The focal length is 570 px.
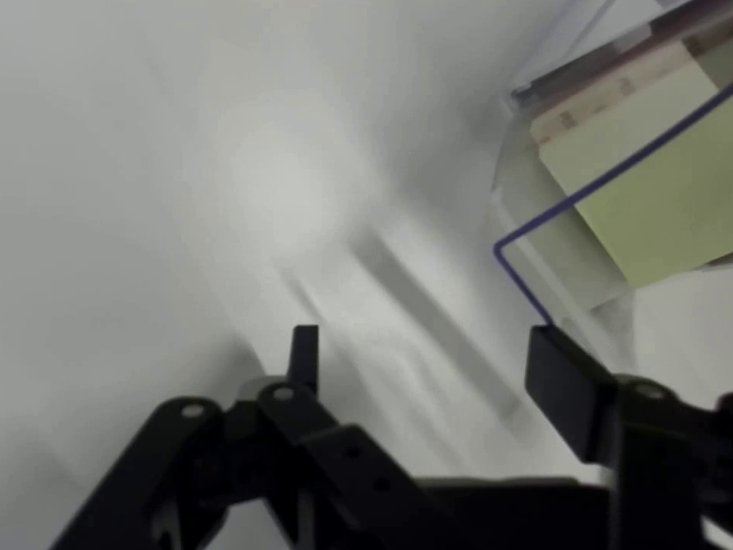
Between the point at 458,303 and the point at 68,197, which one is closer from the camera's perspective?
the point at 68,197

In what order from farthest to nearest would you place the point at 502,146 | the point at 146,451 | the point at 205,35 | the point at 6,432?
the point at 502,146, the point at 205,35, the point at 6,432, the point at 146,451

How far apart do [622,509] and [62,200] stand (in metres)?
0.14

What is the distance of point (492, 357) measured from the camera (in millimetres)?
223

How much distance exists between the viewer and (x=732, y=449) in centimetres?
11.8

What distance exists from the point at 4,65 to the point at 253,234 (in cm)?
7.8

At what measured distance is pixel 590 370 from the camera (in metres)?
0.14

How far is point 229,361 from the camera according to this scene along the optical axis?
0.535 feet

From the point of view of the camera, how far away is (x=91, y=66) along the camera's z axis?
5.92 inches

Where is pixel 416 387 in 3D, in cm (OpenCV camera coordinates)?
(1.7, 4.0, 20.1)

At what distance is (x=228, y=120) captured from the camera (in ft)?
0.56

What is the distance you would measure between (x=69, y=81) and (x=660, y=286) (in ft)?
0.93

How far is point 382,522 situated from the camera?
3.08 inches

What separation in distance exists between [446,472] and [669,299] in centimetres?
17.3

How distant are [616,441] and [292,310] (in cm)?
10.2

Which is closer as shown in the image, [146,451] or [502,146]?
[146,451]

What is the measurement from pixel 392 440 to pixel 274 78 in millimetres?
127

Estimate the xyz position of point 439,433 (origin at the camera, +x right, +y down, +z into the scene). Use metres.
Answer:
(0.026, 0.057, 0.204)

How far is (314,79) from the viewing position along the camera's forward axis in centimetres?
19.2

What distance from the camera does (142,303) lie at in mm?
151

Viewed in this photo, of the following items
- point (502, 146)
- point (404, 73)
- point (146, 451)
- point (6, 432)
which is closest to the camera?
point (146, 451)

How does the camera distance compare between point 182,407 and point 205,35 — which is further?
point 205,35

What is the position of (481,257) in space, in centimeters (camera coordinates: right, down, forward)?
(4.5, -0.7, 22.6)
